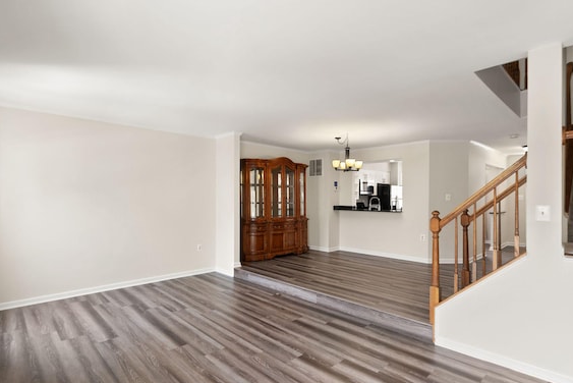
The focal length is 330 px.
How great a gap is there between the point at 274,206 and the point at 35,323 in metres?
4.15

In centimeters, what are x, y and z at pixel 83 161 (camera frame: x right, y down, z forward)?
(-286, -42, 452)

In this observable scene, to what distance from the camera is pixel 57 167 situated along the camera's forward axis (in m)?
4.29

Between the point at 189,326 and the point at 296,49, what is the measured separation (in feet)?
9.61

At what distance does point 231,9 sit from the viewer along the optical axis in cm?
200

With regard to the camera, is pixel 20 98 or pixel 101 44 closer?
pixel 101 44

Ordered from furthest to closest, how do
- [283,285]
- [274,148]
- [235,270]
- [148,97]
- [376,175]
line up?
[376,175] > [274,148] > [235,270] > [283,285] > [148,97]

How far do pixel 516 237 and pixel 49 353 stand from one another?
4282mm

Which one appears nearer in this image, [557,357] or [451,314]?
[557,357]

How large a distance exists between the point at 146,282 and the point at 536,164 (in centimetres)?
514

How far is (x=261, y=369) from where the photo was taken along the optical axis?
2.60 metres

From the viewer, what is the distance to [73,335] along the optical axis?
10.4 ft

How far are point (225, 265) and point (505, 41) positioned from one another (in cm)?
492

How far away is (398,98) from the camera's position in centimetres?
374

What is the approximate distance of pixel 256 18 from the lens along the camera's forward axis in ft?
6.91

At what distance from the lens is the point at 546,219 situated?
8.27ft

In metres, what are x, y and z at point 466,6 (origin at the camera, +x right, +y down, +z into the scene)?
(1.07, -1.10, 2.02)

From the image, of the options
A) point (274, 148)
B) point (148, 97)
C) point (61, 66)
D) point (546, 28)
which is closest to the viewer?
point (546, 28)

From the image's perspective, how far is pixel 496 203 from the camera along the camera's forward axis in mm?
2957

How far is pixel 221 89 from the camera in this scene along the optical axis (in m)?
3.41

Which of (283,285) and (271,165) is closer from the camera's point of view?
(283,285)

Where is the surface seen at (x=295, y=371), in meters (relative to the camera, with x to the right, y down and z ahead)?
(0.07, 1.45, 2.57)

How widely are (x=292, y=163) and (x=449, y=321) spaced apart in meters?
4.47
